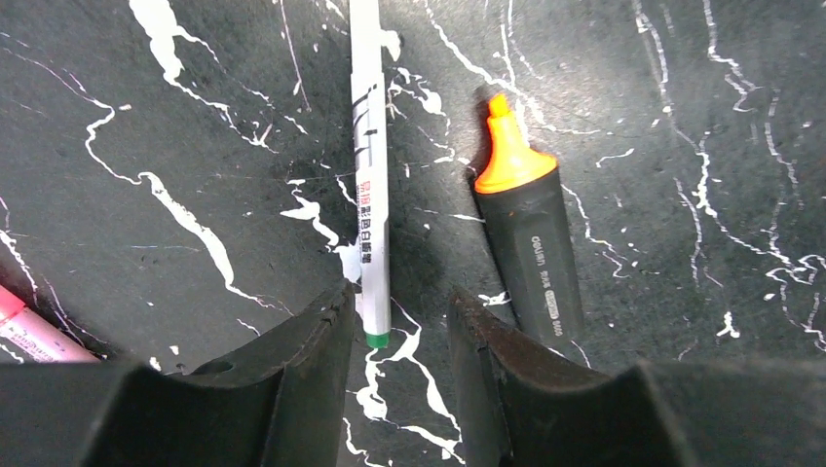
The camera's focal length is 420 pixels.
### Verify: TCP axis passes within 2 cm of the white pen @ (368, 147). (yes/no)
No.

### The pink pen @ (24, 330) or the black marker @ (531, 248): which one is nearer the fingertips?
the black marker

